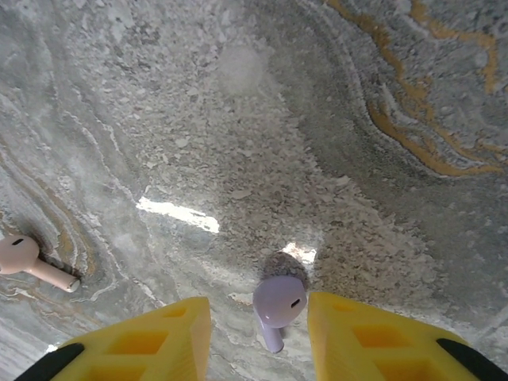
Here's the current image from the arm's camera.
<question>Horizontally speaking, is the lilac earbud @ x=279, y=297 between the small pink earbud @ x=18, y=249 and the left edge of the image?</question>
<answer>no</answer>
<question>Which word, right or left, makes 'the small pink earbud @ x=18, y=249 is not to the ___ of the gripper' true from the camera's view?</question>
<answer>right</answer>
